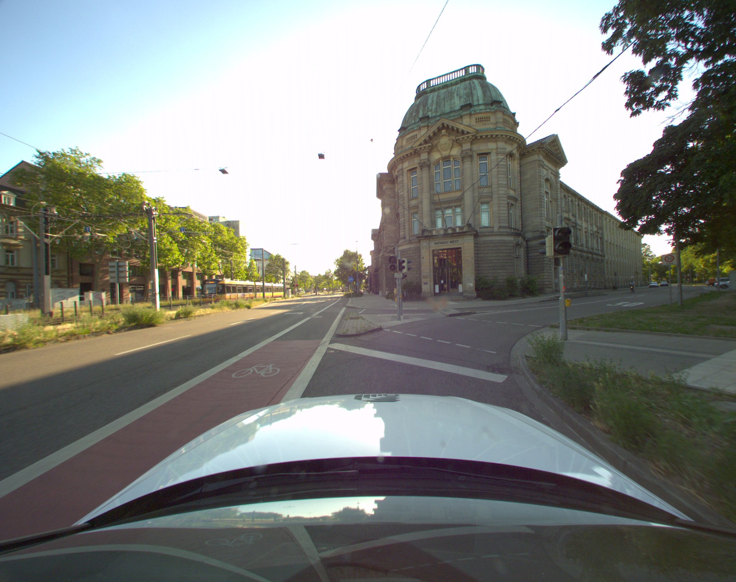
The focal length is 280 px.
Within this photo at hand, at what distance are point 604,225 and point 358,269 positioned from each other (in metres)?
53.4

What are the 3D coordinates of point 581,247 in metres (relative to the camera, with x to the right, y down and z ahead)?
(34.15, -6.81, 45.14)

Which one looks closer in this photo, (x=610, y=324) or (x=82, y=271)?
(x=610, y=324)

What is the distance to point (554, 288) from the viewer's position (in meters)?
33.1

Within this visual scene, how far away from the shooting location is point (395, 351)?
22.6ft

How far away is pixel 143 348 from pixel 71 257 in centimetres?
4120

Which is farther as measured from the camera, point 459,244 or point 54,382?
point 459,244

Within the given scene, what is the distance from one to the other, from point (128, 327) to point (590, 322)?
17602 mm

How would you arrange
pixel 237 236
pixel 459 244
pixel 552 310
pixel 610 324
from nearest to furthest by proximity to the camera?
1. pixel 610 324
2. pixel 552 310
3. pixel 459 244
4. pixel 237 236

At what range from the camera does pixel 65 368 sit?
225 inches

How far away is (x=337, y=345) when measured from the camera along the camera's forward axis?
761 cm

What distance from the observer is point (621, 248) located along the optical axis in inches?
2577

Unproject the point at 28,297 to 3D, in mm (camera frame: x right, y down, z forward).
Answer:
(-45371, 1116, 36251)

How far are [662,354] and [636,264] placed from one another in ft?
329

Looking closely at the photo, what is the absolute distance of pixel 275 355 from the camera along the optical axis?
258 inches

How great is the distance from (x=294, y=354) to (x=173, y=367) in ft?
7.86

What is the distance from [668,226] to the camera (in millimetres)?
15019

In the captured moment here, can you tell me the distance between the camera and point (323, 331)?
1019 centimetres

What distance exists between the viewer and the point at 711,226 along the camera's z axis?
15.0 metres

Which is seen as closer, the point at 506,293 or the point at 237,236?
the point at 506,293

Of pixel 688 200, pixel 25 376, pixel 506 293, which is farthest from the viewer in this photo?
pixel 506 293

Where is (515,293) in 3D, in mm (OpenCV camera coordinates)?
(14104, 421, 27334)

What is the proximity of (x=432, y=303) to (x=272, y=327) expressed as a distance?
57.4 ft
